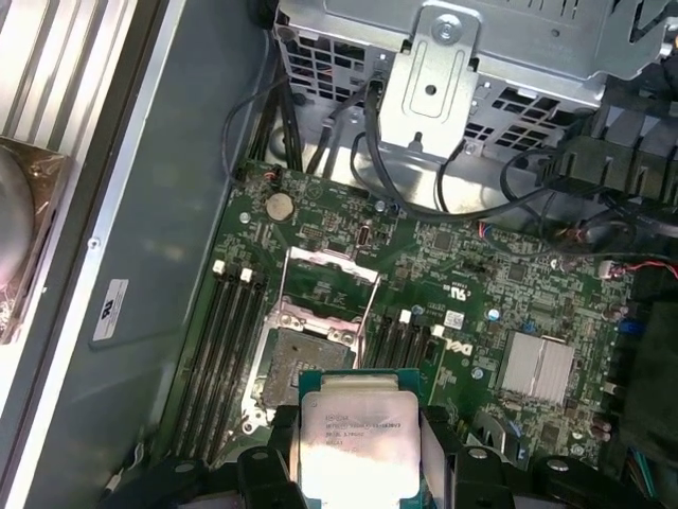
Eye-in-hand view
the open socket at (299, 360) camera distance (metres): 0.303
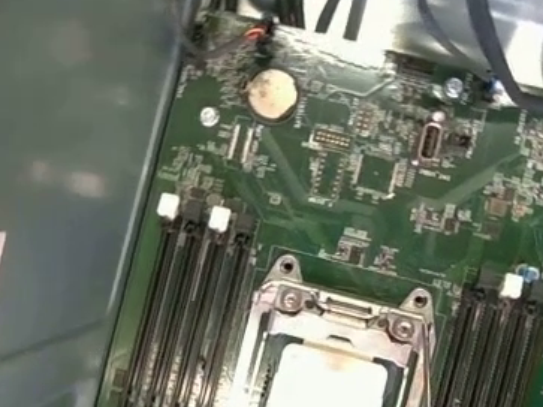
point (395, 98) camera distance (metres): 0.244
